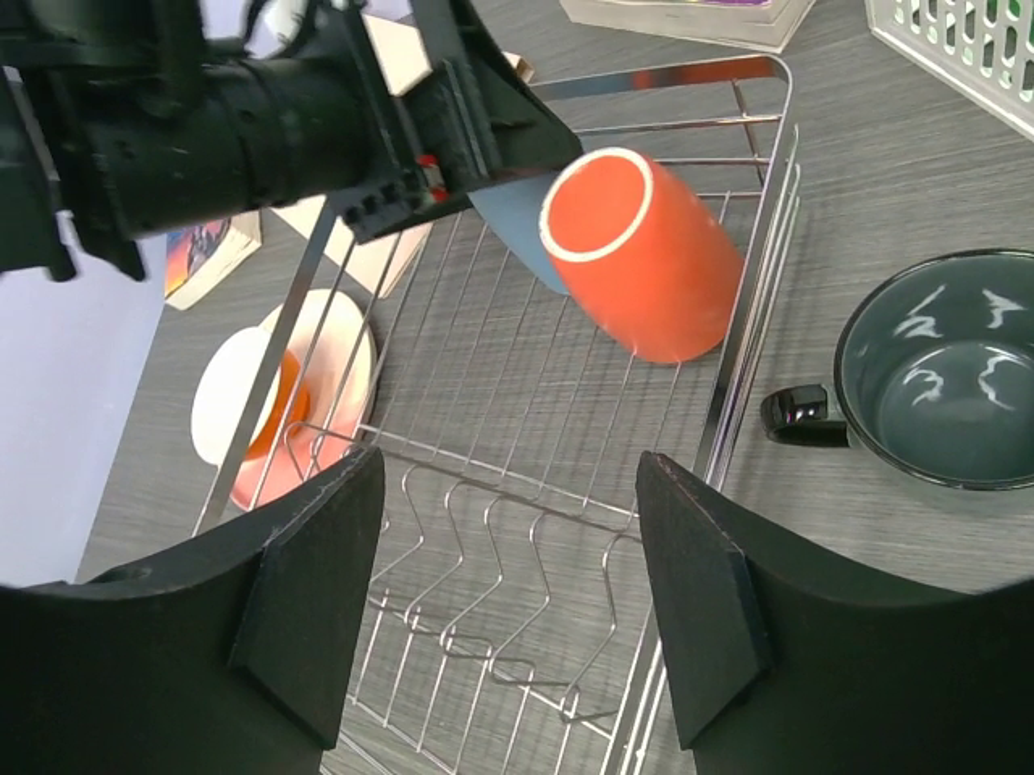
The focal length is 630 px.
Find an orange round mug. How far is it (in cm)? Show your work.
Position in the image: (640, 251)
Opposite edges: (583, 309), (700, 202)
Span in pixels = √((700 - 583)² + (309 - 202)²) = 159 px
Physical span ≈ 7.4 cm
Distance = focal length · physical span / span in pixels = 630 · 7.4 / 159 = 29.3 cm
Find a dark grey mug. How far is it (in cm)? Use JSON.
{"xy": [931, 391], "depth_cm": 29.3}
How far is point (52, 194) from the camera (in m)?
0.197
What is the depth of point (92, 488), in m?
0.738
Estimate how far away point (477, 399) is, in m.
0.455
